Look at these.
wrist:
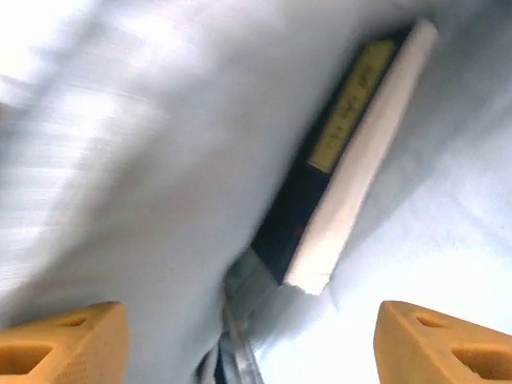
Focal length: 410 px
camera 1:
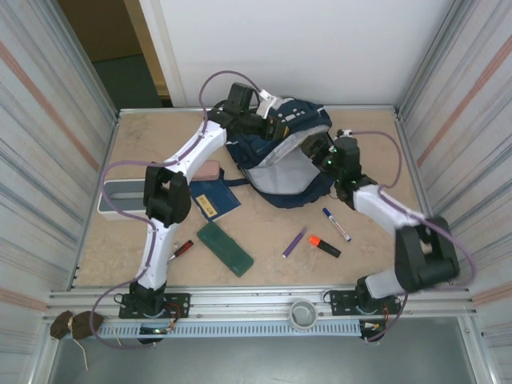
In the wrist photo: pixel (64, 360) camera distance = 6.7 centimetres.
